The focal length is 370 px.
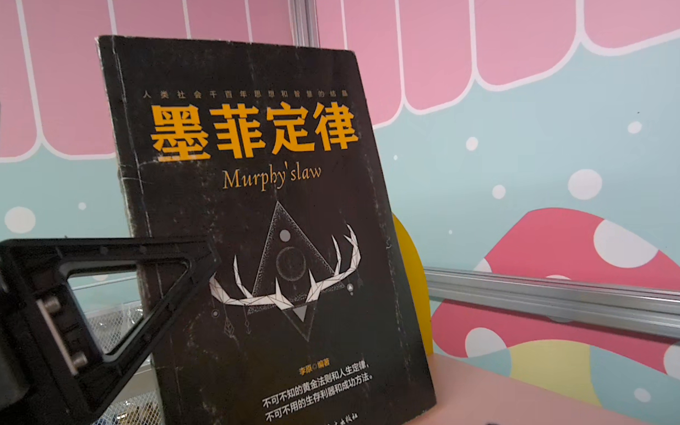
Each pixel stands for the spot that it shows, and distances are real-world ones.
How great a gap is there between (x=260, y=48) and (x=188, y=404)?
174 millimetres

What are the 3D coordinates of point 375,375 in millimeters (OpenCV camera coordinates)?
(18, 84, 199)

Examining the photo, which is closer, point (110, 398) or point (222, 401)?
point (110, 398)

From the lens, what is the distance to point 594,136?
1.277 ft

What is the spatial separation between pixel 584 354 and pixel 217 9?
25.92 inches

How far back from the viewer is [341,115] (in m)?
0.226

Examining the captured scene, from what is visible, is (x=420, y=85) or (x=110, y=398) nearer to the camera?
(x=110, y=398)

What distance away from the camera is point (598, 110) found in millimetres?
385

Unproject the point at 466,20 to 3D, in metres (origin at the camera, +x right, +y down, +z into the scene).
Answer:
(0.145, -0.210, 0.474)

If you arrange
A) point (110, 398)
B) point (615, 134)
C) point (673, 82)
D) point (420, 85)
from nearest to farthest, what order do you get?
1. point (110, 398)
2. point (673, 82)
3. point (615, 134)
4. point (420, 85)

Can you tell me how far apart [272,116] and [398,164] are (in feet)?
1.265

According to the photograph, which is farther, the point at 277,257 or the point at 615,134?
the point at 615,134

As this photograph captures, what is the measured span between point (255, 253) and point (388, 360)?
0.094 meters

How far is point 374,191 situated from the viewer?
22.7 cm

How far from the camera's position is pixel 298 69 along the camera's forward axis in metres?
0.217

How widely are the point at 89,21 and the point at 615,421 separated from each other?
0.652 m

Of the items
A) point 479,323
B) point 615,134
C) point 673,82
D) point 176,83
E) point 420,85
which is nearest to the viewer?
point 176,83

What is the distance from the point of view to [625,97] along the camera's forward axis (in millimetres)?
371

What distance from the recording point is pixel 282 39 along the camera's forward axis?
667 mm

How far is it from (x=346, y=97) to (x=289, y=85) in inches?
1.47

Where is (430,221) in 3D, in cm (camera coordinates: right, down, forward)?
(12.2, 1.4, 53.3)

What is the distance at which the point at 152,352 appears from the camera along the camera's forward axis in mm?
137

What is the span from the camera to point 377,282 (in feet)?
0.703
